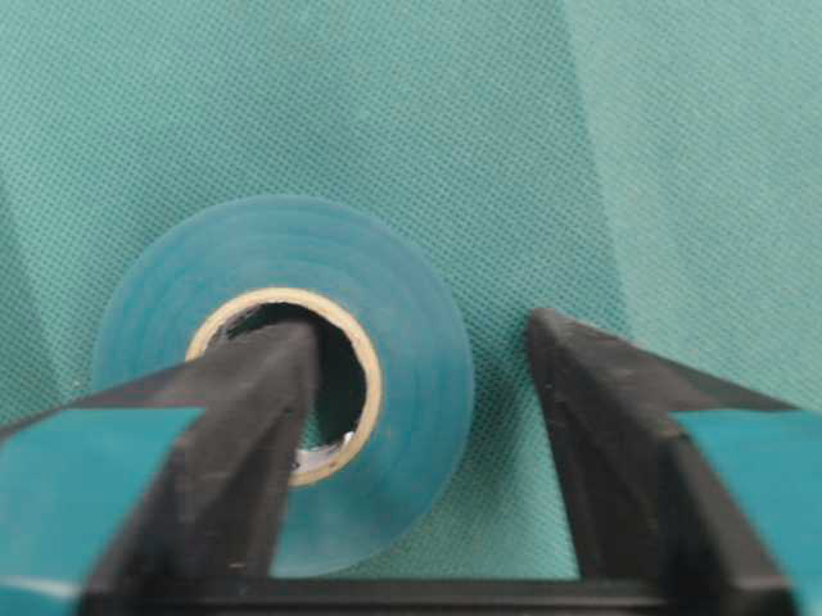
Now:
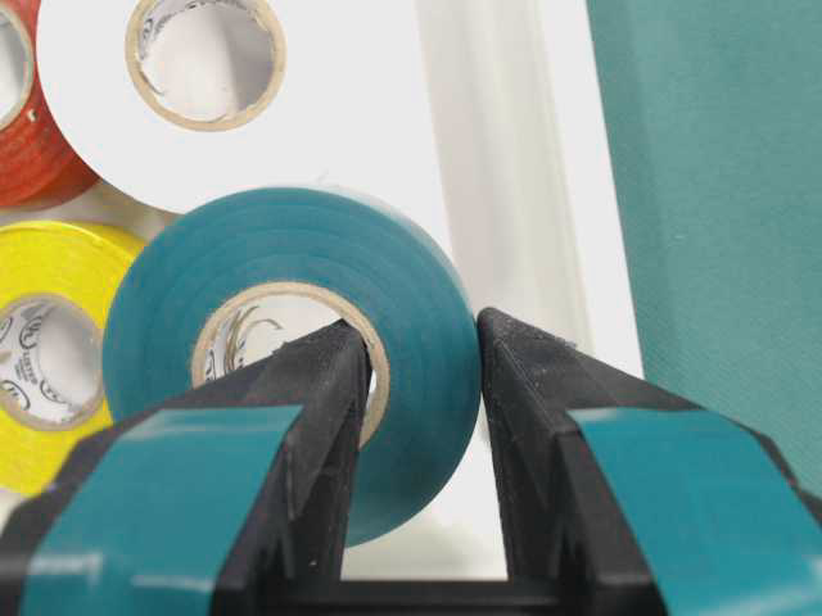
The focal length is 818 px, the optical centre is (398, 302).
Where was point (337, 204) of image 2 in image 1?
moved
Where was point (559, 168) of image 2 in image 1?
out of view
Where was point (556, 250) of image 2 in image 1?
out of view
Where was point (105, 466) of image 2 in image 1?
on the gripper
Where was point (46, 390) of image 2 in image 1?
out of view
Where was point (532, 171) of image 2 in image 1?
out of view
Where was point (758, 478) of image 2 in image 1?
on the gripper
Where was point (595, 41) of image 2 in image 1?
out of view
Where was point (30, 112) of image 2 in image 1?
out of view
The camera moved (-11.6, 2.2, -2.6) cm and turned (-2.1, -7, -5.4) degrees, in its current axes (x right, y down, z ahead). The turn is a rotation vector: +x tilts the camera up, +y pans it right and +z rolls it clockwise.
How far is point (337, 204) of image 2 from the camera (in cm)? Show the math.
Same point in image 1: it moved, so can't triangulate
Estimated depth ≈ 13.7 cm
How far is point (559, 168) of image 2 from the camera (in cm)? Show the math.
Same point in image 1: out of view, so can't triangulate
Estimated depth ≈ 17.0 cm
